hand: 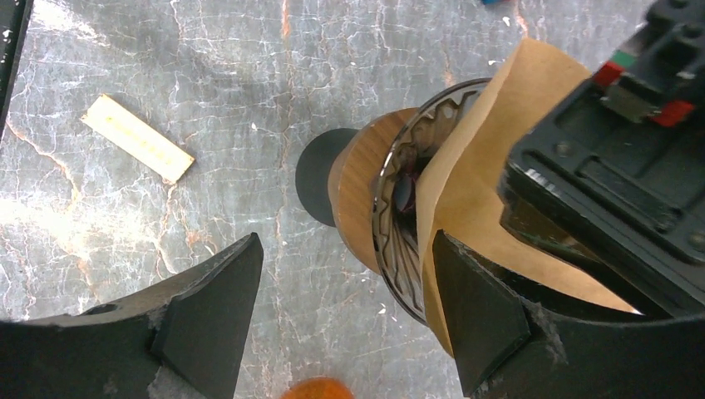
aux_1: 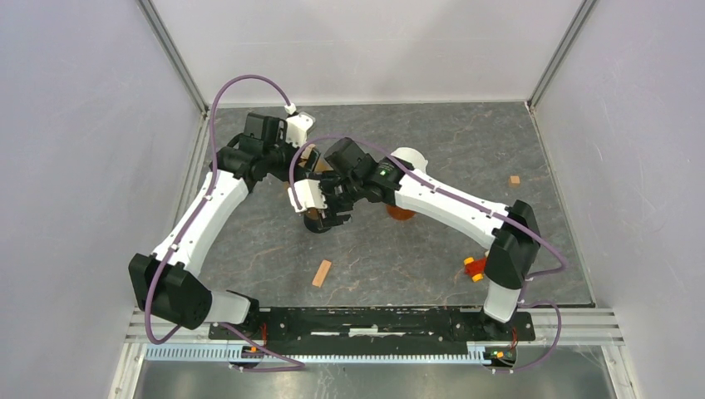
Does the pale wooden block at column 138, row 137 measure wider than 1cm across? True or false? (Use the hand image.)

true

